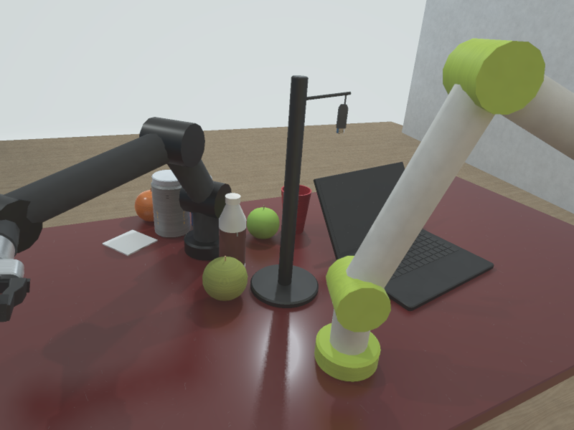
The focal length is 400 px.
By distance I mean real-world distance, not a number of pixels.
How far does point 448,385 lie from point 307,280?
0.312m

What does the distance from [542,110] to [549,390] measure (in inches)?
69.31

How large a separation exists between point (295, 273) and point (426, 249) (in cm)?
34.3

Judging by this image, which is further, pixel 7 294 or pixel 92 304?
pixel 92 304

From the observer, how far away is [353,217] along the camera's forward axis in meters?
0.943

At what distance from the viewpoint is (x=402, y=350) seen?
667 mm

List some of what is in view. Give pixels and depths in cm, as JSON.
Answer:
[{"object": "bottle", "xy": [232, 229], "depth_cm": 78.8}, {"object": "jar", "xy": [168, 206], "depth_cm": 91.3}, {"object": "plug", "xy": [341, 118], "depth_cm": 68.4}, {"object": "tile", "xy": [130, 242], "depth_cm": 91.9}]

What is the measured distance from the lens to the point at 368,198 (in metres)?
0.980

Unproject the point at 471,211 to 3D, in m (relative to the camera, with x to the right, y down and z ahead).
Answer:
(0.562, -0.010, 1.222)

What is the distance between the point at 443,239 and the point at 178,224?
65.6 centimetres

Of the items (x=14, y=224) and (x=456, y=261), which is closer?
(x=14, y=224)

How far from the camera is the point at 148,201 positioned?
0.982 metres

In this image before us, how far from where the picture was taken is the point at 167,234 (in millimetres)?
944

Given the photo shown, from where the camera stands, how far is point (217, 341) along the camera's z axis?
2.155 feet

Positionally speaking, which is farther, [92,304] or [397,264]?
[92,304]

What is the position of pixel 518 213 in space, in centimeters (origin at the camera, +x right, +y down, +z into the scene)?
(70.9, -0.3, 123.0)

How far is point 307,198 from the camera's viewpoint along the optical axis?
3.197 ft

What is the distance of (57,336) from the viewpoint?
2.114 feet
